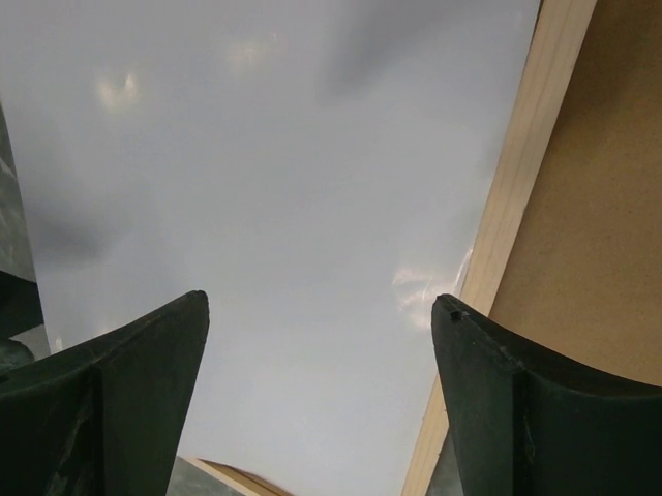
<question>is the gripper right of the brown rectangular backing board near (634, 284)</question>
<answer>Nope</answer>
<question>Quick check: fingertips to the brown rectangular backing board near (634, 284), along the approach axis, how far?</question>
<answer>0.030 metres forward.</answer>
